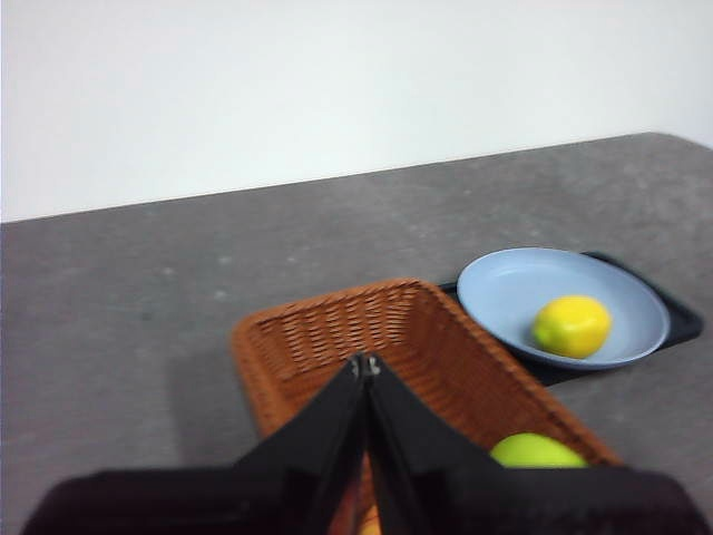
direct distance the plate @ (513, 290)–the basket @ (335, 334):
22.3 cm.
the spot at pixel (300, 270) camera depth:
60.9 cm.
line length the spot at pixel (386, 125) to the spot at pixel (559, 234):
33.1 cm.
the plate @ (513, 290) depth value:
56.8 cm.
